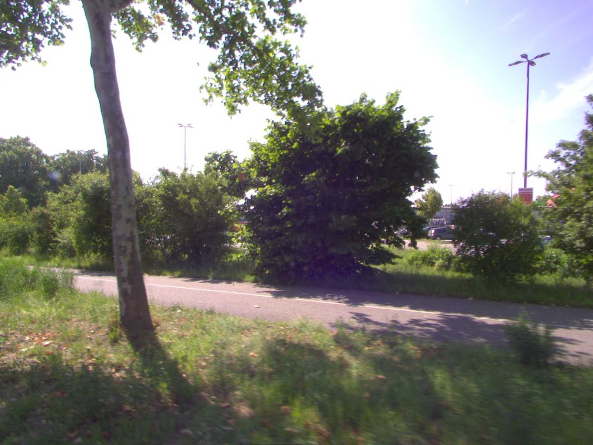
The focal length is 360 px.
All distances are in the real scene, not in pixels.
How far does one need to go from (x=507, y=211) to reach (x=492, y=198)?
63 centimetres

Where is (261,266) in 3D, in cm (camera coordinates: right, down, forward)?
(-105, 124, 1077)

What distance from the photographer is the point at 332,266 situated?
10.1 m

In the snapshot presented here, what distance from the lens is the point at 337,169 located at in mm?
10175

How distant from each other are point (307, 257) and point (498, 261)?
478 cm

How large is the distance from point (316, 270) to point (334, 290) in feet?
3.01

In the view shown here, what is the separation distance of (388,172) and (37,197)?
262ft

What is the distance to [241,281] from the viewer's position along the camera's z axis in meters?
10.9

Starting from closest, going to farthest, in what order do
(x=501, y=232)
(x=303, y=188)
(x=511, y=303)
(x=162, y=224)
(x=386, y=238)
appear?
1. (x=511, y=303)
2. (x=501, y=232)
3. (x=303, y=188)
4. (x=386, y=238)
5. (x=162, y=224)

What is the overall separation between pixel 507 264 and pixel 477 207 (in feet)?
5.31

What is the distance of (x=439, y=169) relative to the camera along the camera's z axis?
1058 cm

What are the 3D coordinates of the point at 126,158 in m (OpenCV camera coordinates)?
(-2.15, -0.78, 4.50)

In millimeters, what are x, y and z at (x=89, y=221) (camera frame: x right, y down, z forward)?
(-9122, -60, 15637)

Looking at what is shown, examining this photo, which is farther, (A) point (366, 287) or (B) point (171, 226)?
(B) point (171, 226)

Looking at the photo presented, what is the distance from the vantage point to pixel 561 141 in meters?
8.68

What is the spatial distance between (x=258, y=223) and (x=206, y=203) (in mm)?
4136

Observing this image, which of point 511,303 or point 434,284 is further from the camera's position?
point 434,284

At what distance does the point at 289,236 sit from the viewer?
383 inches

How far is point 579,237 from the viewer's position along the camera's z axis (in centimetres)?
815

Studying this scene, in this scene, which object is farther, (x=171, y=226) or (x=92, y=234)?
(x=92, y=234)

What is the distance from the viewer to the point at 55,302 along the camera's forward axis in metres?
6.85

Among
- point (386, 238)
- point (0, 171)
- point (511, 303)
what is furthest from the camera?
point (0, 171)

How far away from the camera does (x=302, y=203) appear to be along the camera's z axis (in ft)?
31.7
